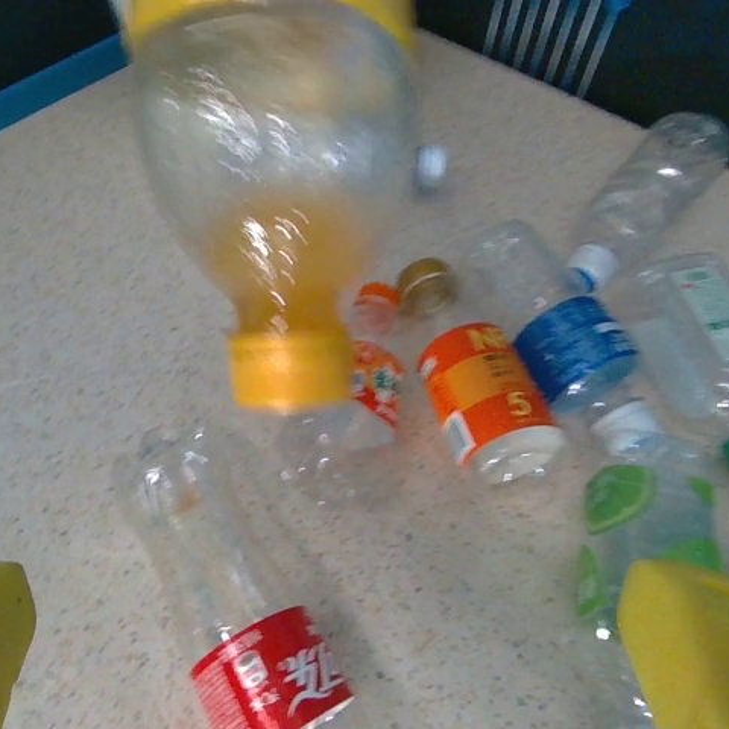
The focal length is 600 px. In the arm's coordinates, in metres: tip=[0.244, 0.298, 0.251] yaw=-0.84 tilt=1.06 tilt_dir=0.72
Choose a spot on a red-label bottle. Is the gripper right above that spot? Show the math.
Red-label bottle: pixel (224, 600)
Where the gripper would land: (323, 706)
Error right in the image ≈ -0.053 m
Error up in the image ≈ 0.055 m
Image right, in the arm's axes = (cos(yaw), sin(yaw)) = (cos(-0.84), sin(-0.84)) = (0.667, -0.745)
Image up, in the arm's axes = (-sin(yaw), cos(yaw)) = (0.745, 0.667)
Move = error right × image right + error up × image up = -0.053 × (0.667, -0.745) + 0.055 × (0.745, 0.667) = (0.006, 0.076) m
Goal = tip + move = (0.244, 0.298) + (0.006, 0.076) = (0.250, 0.374) m
Length of the move = √(0.006² + 0.076²) = 0.076 m
Lined up (within 0.02 m)? 0.076 ≥ 0.02, so no
